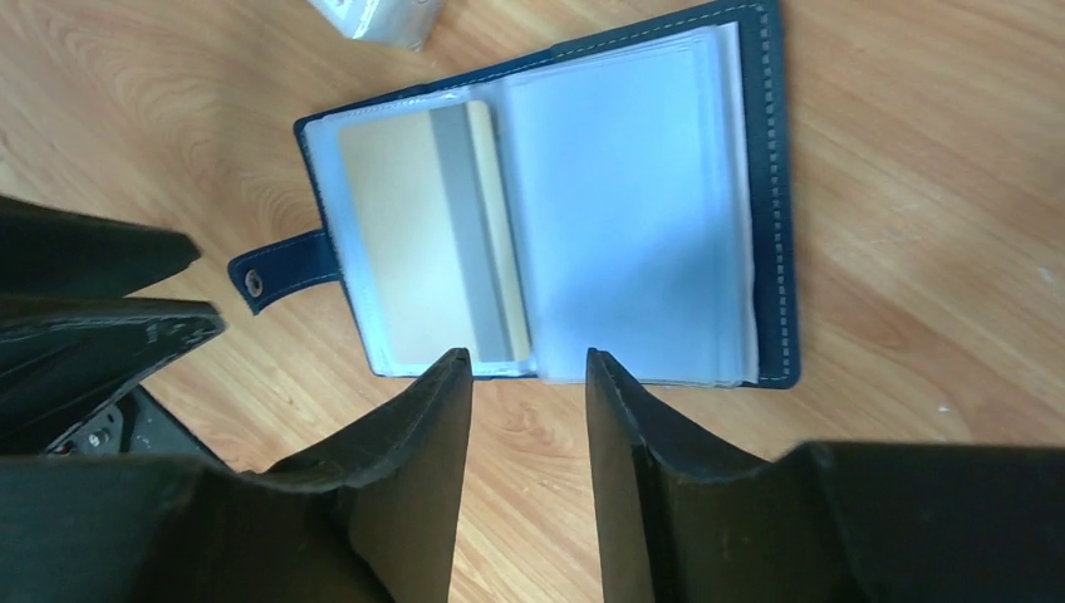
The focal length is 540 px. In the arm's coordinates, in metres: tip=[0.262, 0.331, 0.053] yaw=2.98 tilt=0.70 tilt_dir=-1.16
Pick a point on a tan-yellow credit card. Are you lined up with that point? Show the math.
Tan-yellow credit card: pixel (415, 240)
Spot straight below the gripper: (545, 330)
Error right in the image ≈ -0.047 m
Error up in the image ≈ 0.026 m
Image right, in the arm's axes = (cos(yaw), sin(yaw)) = (cos(2.98), sin(2.98)) = (-0.987, 0.161)
Image up, in the arm's axes = (-sin(yaw), cos(yaw)) = (-0.161, -0.987)
Move = error right · image right + error up · image up = -0.047 · (-0.987, 0.161) + 0.026 · (-0.161, -0.987) = (0.042, -0.033) m
New position = tip + move = (0.262, 0.331) + (0.042, -0.033) = (0.304, 0.298) m
Length of the move = √(0.042² + (-0.033)²) = 0.053 m
Lined up (within 0.02 m)? 0.053 ≥ 0.02, so no
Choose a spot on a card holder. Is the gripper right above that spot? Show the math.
Card holder: pixel (769, 189)
Spot straight below the gripper: (545, 330)
Error right in the image ≈ 0.061 m
Error up in the image ≈ 0.046 m
Image right, in the arm's axes = (cos(yaw), sin(yaw)) = (cos(2.98), sin(2.98)) = (-0.987, 0.161)
Image up, in the arm's axes = (-sin(yaw), cos(yaw)) = (-0.161, -0.987)
Move = error right · image right + error up · image up = 0.061 · (-0.987, 0.161) + 0.046 · (-0.161, -0.987) = (-0.068, -0.036) m
New position = tip + move = (0.262, 0.331) + (-0.068, -0.036) = (0.194, 0.295) m
Length of the move = √((-0.068)² + (-0.036)²) = 0.077 m
Lined up (within 0.02 m)? 0.077 ≥ 0.02, so no
